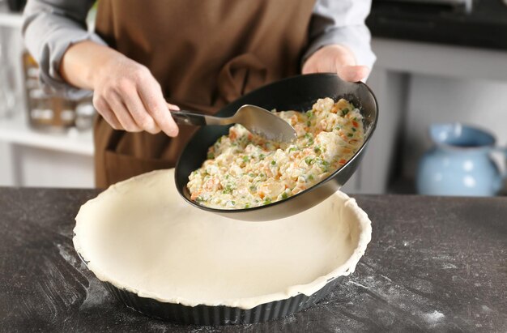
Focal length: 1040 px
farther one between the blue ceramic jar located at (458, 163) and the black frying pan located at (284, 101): The blue ceramic jar
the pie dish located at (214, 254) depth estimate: 1.09 metres
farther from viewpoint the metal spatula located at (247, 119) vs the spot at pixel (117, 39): The spot at pixel (117, 39)
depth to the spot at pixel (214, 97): 1.37 metres
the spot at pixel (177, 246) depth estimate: 1.11 metres
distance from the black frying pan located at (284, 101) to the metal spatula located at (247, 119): 0.06 metres
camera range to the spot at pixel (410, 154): 2.10 metres
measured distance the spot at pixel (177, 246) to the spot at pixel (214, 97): 0.32 metres
